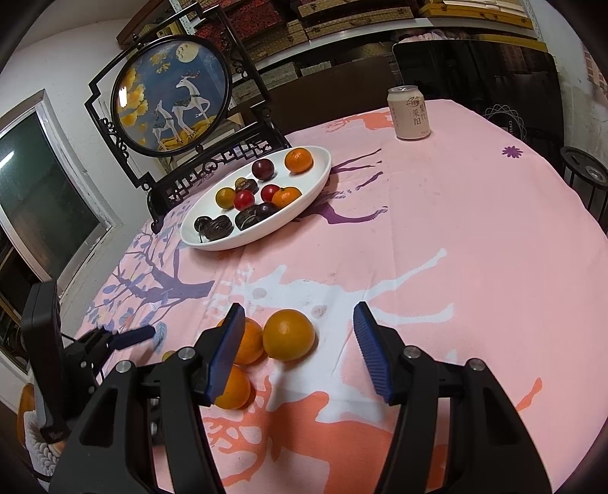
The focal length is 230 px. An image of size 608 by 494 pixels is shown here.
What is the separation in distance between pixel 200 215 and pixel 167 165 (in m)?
1.36

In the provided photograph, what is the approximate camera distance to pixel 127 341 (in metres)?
0.18

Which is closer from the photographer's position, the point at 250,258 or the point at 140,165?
the point at 250,258

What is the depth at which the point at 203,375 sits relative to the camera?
0.222 feet

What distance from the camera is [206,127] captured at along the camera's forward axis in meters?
0.46

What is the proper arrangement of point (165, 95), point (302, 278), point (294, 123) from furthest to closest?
point (294, 123), point (165, 95), point (302, 278)

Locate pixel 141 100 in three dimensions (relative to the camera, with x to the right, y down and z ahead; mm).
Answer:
(-368, -343, 366)

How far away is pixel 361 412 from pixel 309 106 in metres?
1.23

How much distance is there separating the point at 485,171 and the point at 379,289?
210 millimetres

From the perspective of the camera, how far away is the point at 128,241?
3.780 ft

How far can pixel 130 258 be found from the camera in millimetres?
466

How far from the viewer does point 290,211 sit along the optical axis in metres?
0.25

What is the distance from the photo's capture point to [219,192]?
0.36 metres

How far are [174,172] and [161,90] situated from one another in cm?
21.5

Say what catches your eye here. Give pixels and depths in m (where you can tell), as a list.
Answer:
- dark chair [475, 76]
- black stand [171, 91]: 0.383 m
- drink can [409, 113]: 0.301 m

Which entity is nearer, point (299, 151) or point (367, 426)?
point (367, 426)

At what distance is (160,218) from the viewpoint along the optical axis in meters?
0.53

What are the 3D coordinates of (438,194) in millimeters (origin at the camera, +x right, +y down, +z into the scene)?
(149, -58, 217)
